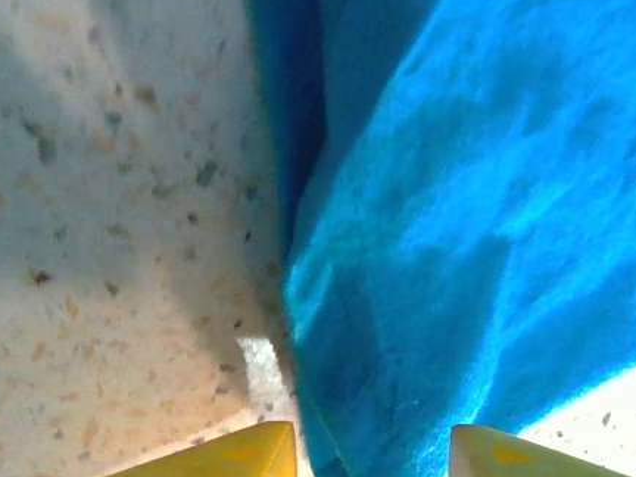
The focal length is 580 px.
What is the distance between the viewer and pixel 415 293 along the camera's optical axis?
105mm

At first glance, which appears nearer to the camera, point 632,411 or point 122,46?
point 122,46

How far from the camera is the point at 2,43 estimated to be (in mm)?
67

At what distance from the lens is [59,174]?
0.074 m

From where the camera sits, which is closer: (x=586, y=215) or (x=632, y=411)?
(x=586, y=215)

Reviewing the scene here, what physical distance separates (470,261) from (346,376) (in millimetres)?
32

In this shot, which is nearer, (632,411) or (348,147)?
(348,147)

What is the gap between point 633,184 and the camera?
0.119 meters

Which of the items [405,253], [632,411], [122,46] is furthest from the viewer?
[632,411]

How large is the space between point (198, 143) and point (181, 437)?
5.0cm

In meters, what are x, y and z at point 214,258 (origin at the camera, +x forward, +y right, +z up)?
(0.087, -0.015, -0.003)

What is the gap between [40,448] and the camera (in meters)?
0.088

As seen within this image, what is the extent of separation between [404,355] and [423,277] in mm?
15

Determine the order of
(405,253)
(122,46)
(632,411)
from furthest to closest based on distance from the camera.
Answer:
1. (632,411)
2. (405,253)
3. (122,46)

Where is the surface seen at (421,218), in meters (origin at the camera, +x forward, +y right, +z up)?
(0.100, 0.018, 0.003)

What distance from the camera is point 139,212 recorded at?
0.264 feet

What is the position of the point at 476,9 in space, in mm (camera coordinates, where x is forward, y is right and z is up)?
(88, 25, 36)

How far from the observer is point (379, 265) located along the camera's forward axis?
0.100 m

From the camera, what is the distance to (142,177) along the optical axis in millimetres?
79

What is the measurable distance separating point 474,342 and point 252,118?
63 mm

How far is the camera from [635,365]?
14.2cm

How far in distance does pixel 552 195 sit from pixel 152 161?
0.076 meters
